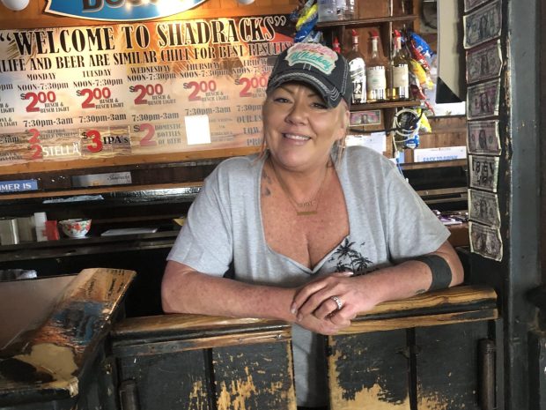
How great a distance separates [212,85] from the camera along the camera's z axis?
3754 mm

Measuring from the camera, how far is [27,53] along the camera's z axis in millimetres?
3564

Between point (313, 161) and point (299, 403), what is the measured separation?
0.62 meters

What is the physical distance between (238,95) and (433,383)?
305 centimetres

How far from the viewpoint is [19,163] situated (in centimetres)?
371

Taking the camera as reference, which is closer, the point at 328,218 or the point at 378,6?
the point at 328,218

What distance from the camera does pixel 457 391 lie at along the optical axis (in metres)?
1.11

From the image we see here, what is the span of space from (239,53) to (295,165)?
2.67 metres

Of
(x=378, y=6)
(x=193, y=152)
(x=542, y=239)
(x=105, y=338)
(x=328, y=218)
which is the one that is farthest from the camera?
(x=193, y=152)

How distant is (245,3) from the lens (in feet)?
11.0

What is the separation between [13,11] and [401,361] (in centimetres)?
371

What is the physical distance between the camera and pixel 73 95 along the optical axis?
3.66 meters

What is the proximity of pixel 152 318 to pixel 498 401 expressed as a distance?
2.66ft

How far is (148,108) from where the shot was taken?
147 inches

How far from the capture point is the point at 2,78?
3.60 m

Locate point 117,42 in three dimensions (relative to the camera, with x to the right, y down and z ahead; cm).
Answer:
(-116, -121, 362)

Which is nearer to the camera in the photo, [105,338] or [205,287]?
[105,338]

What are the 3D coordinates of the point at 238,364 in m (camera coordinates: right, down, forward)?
(-0.07, 0.33, 1.01)

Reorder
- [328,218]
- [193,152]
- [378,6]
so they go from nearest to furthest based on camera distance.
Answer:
[328,218]
[378,6]
[193,152]

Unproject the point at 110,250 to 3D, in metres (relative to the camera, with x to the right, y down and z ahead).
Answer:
(-1.01, 0.29, 3.03)

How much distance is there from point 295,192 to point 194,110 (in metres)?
2.63

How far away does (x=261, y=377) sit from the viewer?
3.35 feet
